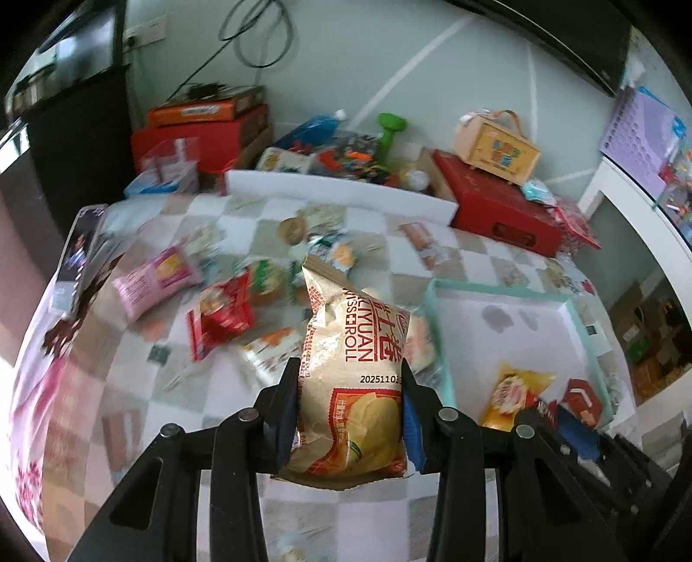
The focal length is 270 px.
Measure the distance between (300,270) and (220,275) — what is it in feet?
0.320

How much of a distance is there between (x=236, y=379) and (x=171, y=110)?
56.9cm

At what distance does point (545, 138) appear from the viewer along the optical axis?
513 mm

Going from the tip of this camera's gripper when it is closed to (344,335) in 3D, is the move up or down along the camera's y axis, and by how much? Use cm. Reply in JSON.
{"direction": "up", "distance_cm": 2.0}

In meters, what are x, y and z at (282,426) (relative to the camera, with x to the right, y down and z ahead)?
(-0.019, 0.041, 0.075)

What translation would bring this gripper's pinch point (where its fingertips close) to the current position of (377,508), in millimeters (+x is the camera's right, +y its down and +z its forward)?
(28, 144, 41)

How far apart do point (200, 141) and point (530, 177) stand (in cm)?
83.9

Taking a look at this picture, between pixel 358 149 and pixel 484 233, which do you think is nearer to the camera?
pixel 484 233

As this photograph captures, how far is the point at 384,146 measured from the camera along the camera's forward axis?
1.899 ft

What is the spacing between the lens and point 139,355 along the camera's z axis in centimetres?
21.1

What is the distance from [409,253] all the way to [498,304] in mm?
150

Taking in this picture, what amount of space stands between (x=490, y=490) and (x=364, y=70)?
794 mm

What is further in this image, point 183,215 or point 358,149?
point 358,149

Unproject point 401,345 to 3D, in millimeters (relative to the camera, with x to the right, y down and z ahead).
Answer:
(23, 19, 104)

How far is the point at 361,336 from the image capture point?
99mm

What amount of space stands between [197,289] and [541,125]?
0.909 metres

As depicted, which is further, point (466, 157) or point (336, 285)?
point (466, 157)

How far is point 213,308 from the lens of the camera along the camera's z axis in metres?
0.211

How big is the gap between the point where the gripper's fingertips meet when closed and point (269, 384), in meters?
0.111

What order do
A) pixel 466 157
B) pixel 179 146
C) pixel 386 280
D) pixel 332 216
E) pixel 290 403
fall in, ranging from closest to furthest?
pixel 290 403, pixel 386 280, pixel 332 216, pixel 179 146, pixel 466 157

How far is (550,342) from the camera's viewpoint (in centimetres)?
30.8

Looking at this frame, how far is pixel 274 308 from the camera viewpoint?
0.279 m

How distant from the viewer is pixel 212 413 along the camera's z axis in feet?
0.652

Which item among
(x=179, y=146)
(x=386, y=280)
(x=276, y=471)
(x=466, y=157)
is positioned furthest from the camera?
(x=466, y=157)

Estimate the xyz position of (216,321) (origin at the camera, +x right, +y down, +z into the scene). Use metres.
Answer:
(-0.111, 0.021, 0.212)

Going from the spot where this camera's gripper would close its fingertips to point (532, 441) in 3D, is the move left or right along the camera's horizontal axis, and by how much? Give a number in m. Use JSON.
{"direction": "right", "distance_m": 0.058}

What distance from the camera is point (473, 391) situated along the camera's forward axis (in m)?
0.251
